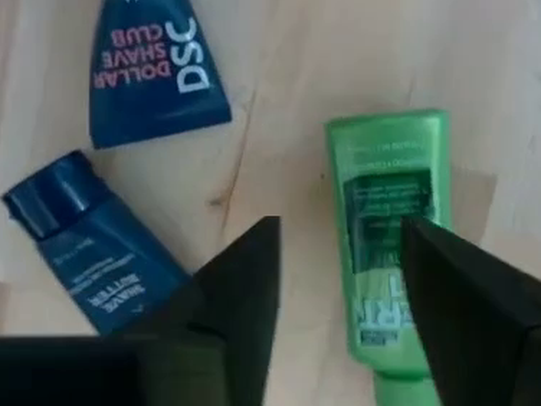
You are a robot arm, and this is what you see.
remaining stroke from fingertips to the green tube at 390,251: 24mm
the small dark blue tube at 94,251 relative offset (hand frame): left: 79mm, down: 24mm, forward: 35mm
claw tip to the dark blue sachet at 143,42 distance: 91mm
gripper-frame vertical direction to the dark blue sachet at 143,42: up
